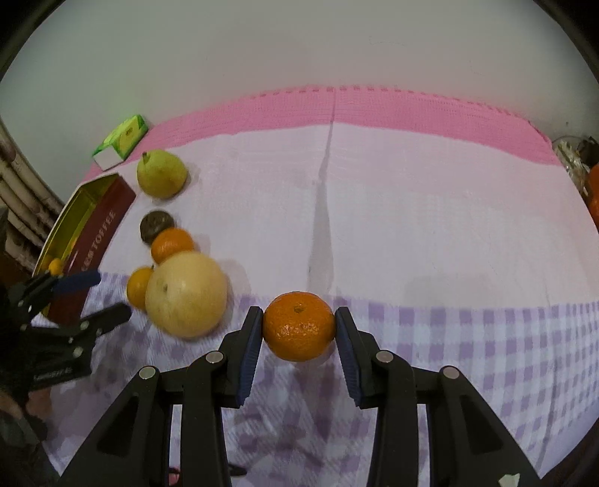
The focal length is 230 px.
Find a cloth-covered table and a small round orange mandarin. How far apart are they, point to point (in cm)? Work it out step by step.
Cloth-covered table: at (449, 232), depth ≈ 17.4 cm
Small round orange mandarin: at (298, 325), depth ≈ 10.5 cm
Gap across the image ≈ 14.5 cm
Depth gap = 17.4 - 10.5 = 6.9 cm
Distance = √(gap across the image² + depth gap²) = √(14.5² + 6.9²) = 16.1 cm
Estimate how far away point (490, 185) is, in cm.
19.3
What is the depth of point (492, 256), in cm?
15.5
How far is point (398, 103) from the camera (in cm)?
29.4
